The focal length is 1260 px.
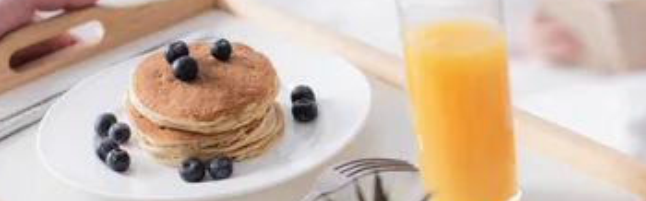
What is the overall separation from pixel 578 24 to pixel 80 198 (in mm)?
1051

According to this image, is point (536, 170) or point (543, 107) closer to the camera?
point (536, 170)

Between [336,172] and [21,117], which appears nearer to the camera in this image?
[336,172]

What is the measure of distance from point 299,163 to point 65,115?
0.84 ft

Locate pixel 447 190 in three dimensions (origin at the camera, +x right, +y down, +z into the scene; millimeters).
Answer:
(92, 67, 924)

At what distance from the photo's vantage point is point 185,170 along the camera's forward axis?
1.00 metres

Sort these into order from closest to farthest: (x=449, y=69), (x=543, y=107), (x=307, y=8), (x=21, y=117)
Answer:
(x=449, y=69) → (x=21, y=117) → (x=543, y=107) → (x=307, y=8)

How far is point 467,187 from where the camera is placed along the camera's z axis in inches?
36.1

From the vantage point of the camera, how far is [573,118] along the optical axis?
1.70 metres

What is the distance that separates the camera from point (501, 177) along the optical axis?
92 centimetres

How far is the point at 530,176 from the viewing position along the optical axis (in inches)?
39.5

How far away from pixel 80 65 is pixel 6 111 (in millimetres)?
110

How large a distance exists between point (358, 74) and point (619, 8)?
784 millimetres

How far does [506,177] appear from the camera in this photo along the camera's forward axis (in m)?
0.93

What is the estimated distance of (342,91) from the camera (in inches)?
44.4

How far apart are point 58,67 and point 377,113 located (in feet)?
1.19

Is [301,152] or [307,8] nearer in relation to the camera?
[301,152]

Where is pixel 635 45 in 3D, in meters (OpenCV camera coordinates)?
(0.46, -0.08, 1.84)

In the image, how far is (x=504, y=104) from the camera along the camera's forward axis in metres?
0.91

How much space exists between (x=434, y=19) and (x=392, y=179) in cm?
16

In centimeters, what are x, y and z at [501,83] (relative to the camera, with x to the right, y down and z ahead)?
(13, -1, 90)

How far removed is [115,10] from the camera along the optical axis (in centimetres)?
133

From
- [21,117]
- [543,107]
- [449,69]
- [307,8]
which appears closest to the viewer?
[449,69]
